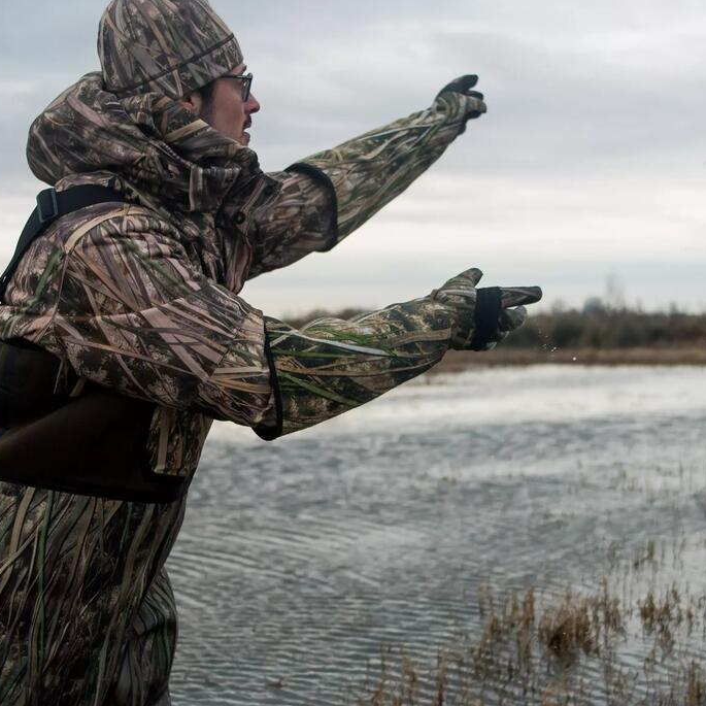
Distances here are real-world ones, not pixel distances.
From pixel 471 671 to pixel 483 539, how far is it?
3938mm

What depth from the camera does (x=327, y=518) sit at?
11.5m

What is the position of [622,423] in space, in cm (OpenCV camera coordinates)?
(397, 103, 1927)

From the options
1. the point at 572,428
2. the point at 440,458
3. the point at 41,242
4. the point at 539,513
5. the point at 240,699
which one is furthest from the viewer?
the point at 572,428

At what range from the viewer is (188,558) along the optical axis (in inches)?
390

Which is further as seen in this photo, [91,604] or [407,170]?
[407,170]

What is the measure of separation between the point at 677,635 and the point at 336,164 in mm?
4966

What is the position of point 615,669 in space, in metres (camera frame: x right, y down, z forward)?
(1.30, 1.57, 6.48)

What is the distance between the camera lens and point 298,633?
24.8 ft

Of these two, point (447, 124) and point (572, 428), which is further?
point (572, 428)

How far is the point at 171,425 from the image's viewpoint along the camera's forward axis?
8.36 ft

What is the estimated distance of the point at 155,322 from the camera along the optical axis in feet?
7.61

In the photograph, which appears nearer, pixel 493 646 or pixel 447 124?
pixel 447 124

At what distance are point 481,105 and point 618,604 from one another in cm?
537

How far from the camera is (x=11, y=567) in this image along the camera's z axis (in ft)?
8.22

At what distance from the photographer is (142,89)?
8.48 feet

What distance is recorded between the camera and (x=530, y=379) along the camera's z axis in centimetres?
2845

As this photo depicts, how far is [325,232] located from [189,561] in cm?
706

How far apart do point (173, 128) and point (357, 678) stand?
4558 millimetres

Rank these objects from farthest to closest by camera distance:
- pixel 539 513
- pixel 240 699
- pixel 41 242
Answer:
pixel 539 513
pixel 240 699
pixel 41 242

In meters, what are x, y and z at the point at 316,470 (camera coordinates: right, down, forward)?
(-0.40, 1.30, 14.53)

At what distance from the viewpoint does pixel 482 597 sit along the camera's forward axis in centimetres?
820

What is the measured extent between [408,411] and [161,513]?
1879cm
